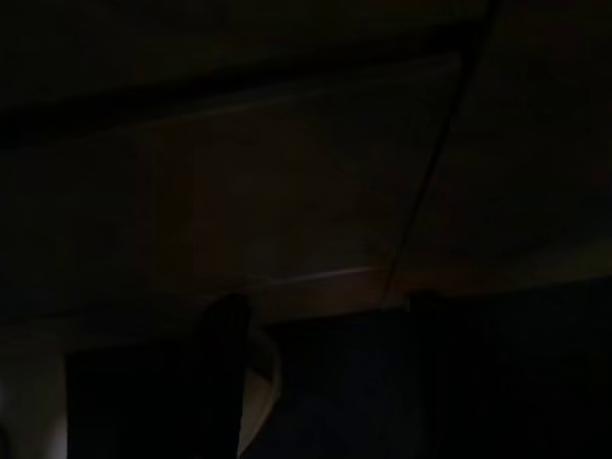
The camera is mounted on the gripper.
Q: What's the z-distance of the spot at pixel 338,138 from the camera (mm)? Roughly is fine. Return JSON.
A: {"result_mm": 181}
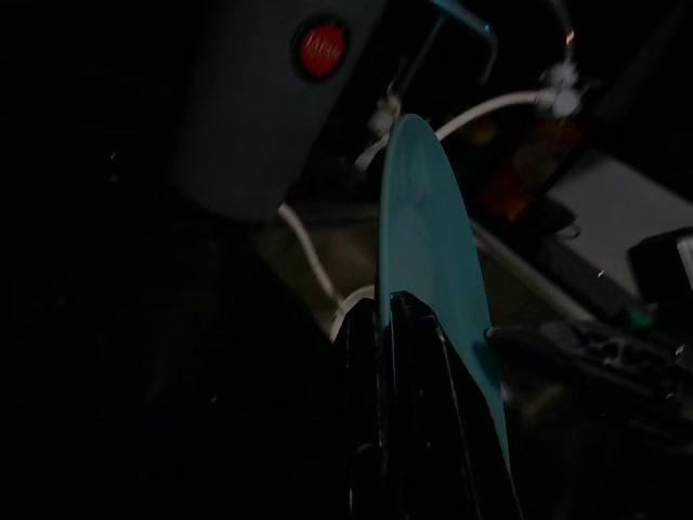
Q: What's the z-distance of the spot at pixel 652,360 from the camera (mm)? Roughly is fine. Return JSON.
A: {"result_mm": 210}
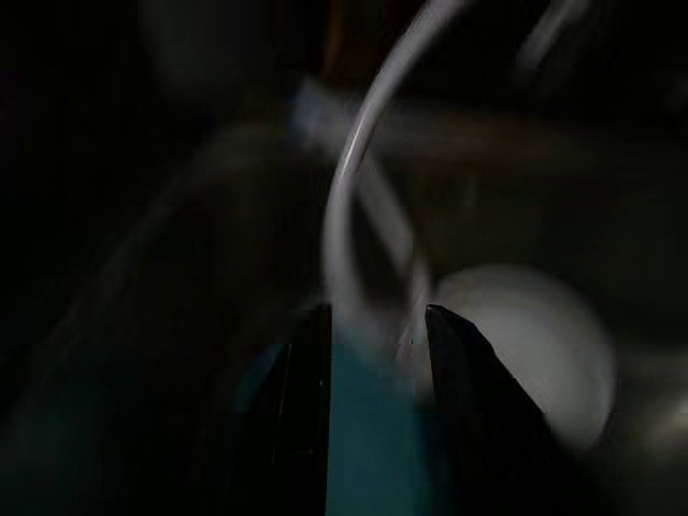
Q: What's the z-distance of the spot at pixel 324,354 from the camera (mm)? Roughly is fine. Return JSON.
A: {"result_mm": 87}
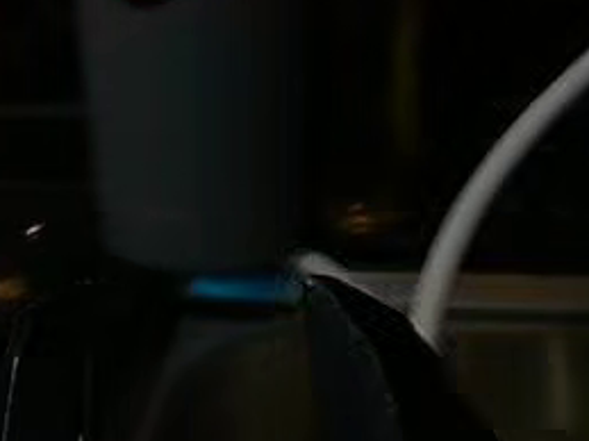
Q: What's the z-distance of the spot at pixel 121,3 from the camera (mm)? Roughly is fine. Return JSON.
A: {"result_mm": 430}
